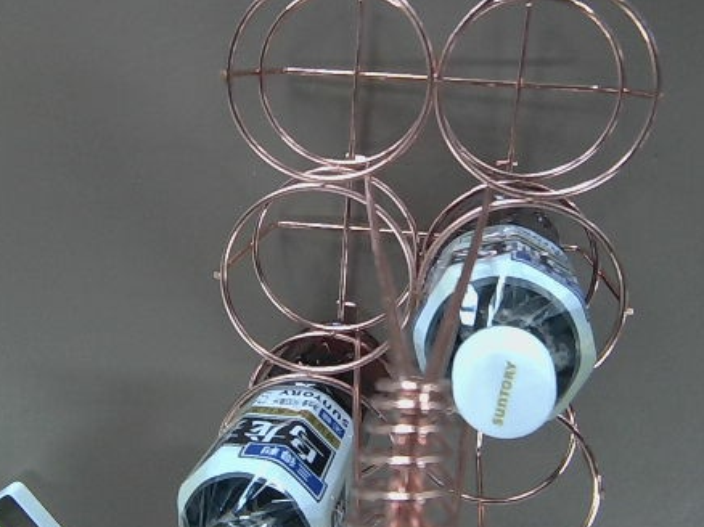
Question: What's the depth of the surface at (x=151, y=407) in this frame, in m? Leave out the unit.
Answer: 0.465

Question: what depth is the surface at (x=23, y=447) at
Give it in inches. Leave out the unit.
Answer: 18.7

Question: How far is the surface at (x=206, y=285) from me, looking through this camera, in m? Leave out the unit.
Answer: 0.446

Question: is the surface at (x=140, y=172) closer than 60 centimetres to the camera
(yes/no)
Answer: Yes

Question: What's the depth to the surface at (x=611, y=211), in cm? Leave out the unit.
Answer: 42.9

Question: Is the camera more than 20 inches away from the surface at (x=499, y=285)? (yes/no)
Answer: No

